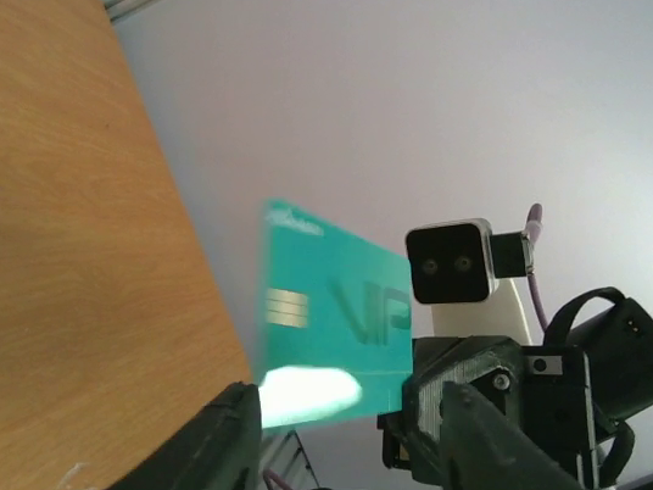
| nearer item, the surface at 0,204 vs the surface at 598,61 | the surface at 0,204 |
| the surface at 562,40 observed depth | 664 millimetres |
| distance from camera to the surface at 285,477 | 655 millimetres |
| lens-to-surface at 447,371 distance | 180 millimetres |
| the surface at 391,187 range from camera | 711 millimetres |
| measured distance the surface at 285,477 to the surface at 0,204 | 485 millimetres |
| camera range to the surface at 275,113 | 743 millimetres |
